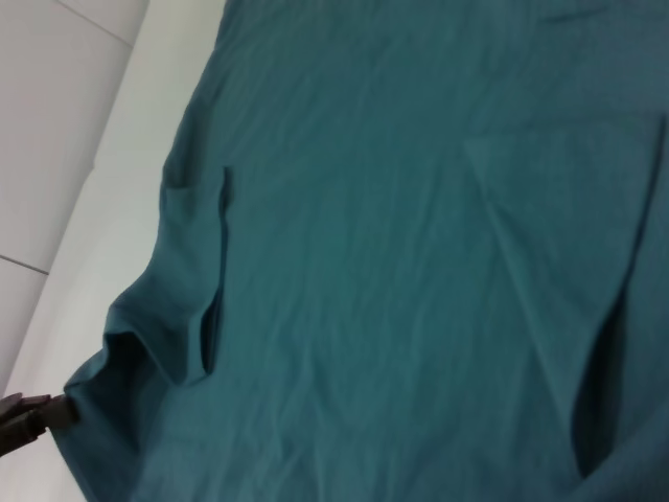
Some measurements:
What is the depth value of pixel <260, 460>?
about 35.0 cm
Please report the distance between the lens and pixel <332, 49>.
about 47.1 cm
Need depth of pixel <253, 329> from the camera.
about 40.5 cm
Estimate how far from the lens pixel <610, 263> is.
about 23.3 cm
